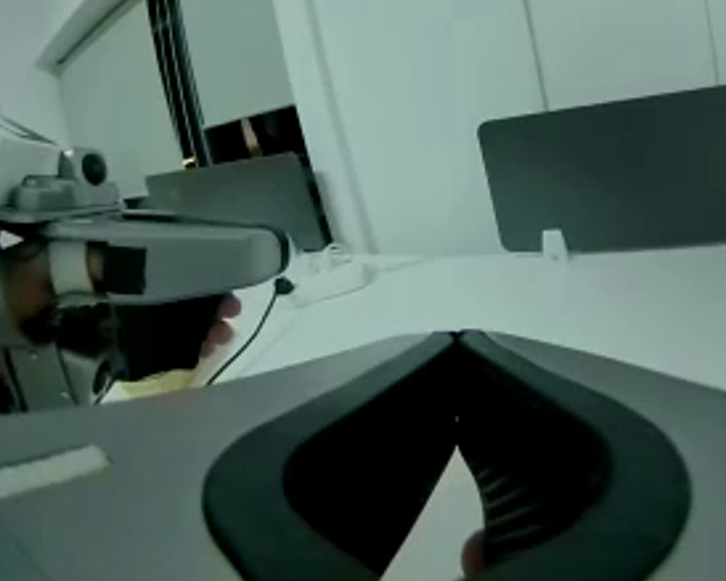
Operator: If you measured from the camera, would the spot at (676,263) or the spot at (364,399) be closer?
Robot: the spot at (364,399)
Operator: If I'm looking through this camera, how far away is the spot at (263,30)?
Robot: 106.9 cm
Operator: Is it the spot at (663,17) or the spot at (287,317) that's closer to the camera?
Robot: the spot at (663,17)
